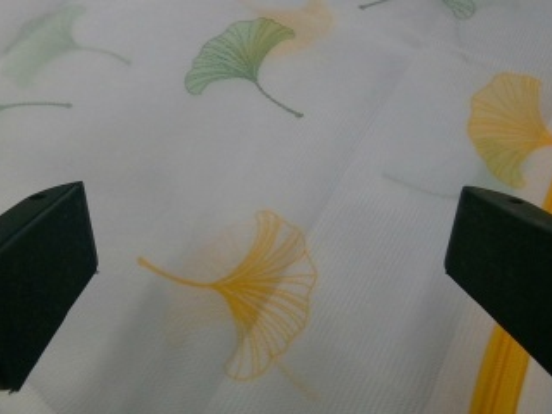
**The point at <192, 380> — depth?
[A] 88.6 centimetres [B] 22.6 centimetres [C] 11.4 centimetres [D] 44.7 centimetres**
C

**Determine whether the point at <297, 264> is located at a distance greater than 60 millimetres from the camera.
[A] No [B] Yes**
B

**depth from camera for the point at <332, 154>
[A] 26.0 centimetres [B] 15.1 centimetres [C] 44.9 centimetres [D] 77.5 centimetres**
B

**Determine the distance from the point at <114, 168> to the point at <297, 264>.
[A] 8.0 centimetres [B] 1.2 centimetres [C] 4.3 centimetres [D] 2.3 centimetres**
A

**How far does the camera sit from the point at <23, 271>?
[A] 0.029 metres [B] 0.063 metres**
B

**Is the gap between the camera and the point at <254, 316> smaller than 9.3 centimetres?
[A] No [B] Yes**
A

